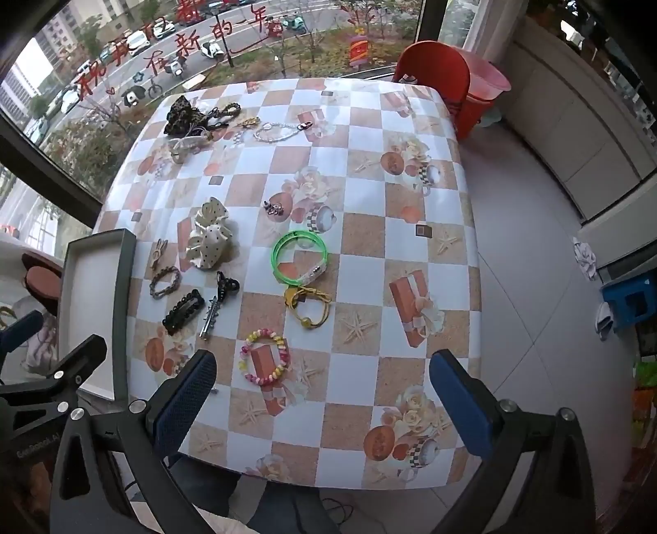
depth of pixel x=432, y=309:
32.1 cm.
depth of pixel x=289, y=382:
30.7 cm.
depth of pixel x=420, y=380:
29.8 cm.
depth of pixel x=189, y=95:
47.5 cm.
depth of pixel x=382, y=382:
30.2 cm.
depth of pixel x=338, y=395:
30.0 cm.
